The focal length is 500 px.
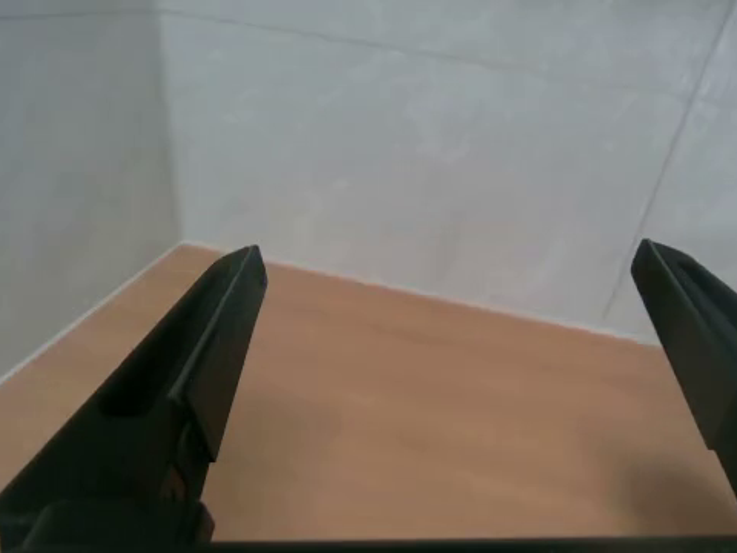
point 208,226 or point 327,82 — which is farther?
point 208,226

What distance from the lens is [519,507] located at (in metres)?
0.559

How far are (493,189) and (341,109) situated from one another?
26.8cm

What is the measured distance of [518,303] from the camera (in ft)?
2.887

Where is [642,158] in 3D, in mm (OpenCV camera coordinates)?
(400, -172, 699)

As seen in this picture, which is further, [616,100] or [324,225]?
[324,225]

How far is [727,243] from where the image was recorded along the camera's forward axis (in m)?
0.724

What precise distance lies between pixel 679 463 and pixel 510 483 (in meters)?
0.255

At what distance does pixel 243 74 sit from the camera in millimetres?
800

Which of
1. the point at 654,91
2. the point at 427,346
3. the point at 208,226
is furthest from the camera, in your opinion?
the point at 208,226

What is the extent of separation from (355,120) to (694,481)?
70.1 centimetres

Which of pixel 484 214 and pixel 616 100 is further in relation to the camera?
pixel 484 214

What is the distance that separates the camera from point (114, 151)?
0.766 metres

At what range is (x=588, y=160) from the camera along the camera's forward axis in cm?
72.1

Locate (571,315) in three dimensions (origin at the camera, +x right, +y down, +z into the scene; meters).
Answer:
(0.361, 0.069, 0.864)

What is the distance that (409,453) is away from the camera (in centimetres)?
61.2

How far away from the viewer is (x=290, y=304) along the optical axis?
0.860 m

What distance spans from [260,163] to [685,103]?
65.7 centimetres

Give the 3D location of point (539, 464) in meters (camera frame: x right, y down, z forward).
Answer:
(0.217, 0.239, 0.616)

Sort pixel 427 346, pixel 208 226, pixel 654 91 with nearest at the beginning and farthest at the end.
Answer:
pixel 654 91, pixel 427 346, pixel 208 226

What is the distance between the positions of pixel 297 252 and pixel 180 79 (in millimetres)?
340

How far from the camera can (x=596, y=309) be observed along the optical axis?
843 mm

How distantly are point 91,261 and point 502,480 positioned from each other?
658 mm
